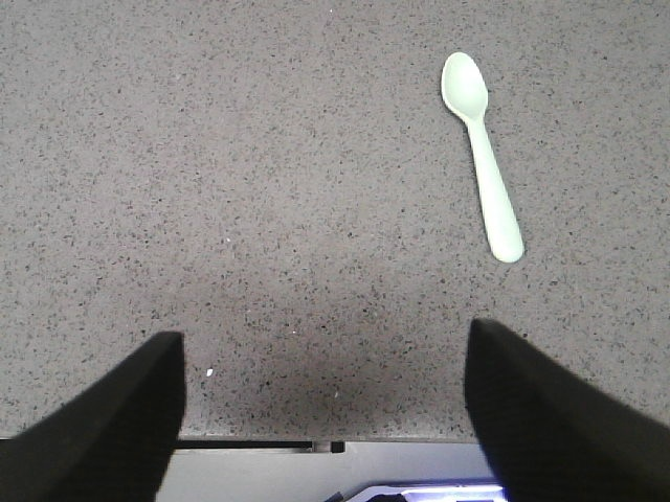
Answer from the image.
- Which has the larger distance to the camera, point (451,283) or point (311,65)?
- point (311,65)
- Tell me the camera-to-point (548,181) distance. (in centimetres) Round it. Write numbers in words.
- thirty-six centimetres
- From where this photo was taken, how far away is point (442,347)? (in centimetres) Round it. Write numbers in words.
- thirty-three centimetres
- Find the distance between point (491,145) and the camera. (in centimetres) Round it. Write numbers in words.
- thirty-seven centimetres
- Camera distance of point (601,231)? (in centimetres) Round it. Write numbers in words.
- thirty-five centimetres
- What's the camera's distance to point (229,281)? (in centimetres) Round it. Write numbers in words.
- thirty-three centimetres
